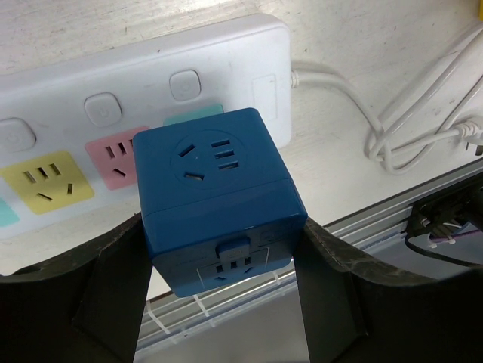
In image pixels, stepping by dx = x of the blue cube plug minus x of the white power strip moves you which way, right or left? right
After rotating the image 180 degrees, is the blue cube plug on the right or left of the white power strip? left
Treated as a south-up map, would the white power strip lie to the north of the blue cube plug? no
